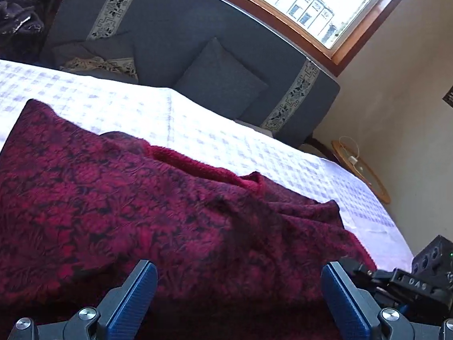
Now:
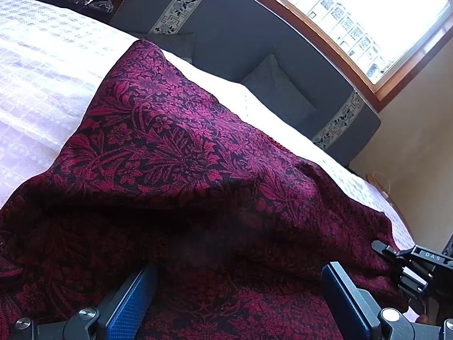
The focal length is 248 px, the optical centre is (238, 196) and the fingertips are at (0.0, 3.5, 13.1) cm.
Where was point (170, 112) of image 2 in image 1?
[34, 202]
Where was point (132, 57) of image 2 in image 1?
[15, 132]
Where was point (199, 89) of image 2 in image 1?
[91, 139]
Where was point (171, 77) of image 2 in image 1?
[57, 138]
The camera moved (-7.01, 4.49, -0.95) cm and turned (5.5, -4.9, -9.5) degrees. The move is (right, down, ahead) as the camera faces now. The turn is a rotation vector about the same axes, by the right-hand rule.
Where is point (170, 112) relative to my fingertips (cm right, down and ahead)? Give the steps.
In image 1: (34, 202)
Lens distortion: too large to triangulate
Depth ≈ 13.7 cm
Right of the camera ≈ -4.0 cm
Down from the camera ≈ -5.0 cm
From the fingertips = (right, down, depth) − fingertips = (-4.0, -5.0, 13.7) − (0.0, 3.5, 13.1) = (-4.0, -8.5, 0.6) cm
Is that point where the fingertips would close? no
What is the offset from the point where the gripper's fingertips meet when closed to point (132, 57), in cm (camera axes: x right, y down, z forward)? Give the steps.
In image 1: (15, 132)
Lens distortion: too large to triangulate
Depth ≈ 16.3 cm
Right of the camera ≈ -8.6 cm
Down from the camera ≈ -11.2 cm
From the fingertips = (right, down, depth) − fingertips = (-8.6, -11.2, 16.3) − (0.0, 3.5, 13.1) = (-8.6, -14.7, 3.2) cm
Is that point where the fingertips would close? no
